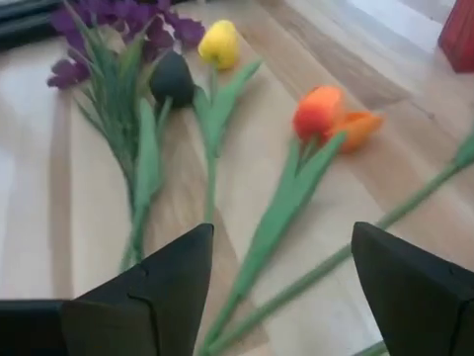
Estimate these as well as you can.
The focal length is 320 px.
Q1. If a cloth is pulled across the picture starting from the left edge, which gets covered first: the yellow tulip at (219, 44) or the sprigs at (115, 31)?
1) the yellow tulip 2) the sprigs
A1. 2

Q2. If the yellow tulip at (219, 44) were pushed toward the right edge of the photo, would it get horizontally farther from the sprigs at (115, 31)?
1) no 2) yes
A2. 2

